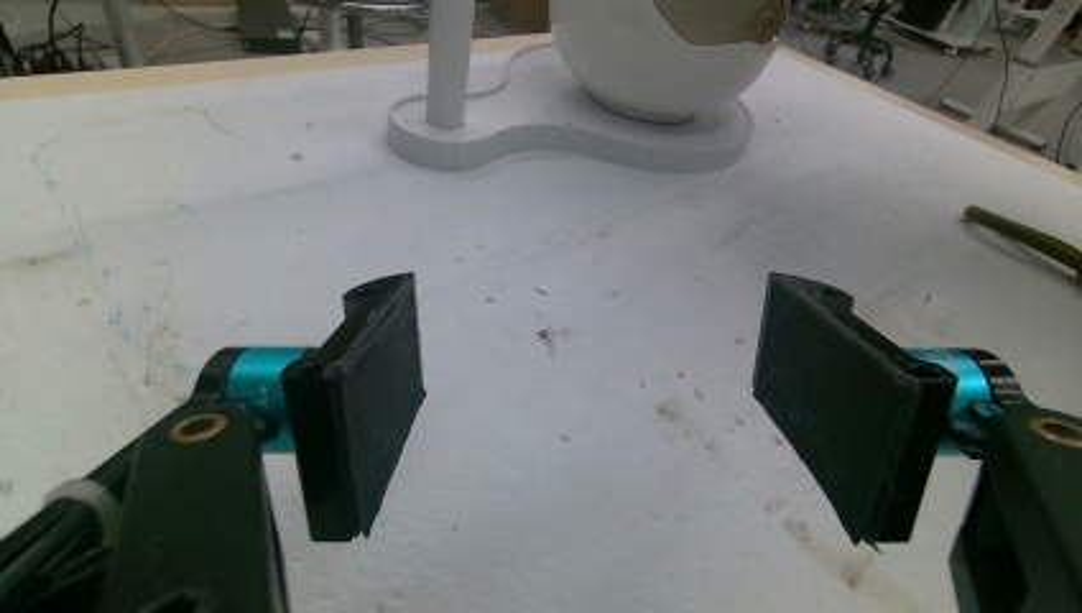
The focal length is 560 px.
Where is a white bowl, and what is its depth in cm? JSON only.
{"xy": [662, 57], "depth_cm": 28.9}
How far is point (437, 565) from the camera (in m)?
0.139
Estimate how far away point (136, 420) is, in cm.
15.3
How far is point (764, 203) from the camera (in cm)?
31.8
